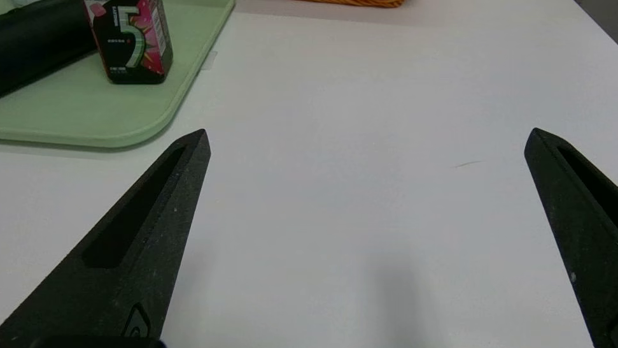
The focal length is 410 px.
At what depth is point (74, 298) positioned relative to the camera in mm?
68

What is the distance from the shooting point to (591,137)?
0.293 m

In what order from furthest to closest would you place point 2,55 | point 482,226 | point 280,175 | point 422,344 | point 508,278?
1. point 2,55
2. point 280,175
3. point 482,226
4. point 508,278
5. point 422,344

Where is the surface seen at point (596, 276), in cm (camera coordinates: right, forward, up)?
(5.8, 8.1, -2.1)

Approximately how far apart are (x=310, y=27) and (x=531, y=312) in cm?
31.0

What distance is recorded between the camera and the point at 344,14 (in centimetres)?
42.4

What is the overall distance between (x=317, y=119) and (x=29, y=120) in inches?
7.50

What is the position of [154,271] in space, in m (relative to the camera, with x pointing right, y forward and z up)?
(-0.030, 0.084, -0.019)

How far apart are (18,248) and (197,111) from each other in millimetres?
134

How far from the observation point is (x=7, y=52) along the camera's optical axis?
0.935ft

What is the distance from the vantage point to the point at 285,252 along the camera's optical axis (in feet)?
0.704

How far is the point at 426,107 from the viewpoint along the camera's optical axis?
0.311 meters

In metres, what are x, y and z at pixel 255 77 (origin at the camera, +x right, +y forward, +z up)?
(-0.042, 0.329, 0.077)

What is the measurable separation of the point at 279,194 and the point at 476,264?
0.114 meters

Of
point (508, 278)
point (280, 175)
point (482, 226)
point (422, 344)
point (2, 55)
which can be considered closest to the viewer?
point (422, 344)

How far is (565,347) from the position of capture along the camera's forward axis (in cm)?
18.3

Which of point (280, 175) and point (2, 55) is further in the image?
point (2, 55)

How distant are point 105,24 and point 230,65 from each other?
95mm

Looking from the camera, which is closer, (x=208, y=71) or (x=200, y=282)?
(x=200, y=282)

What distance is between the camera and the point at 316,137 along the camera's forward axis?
11.05 inches

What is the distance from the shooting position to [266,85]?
0.322 m

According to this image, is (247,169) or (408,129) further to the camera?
(408,129)

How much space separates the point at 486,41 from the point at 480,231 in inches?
9.76
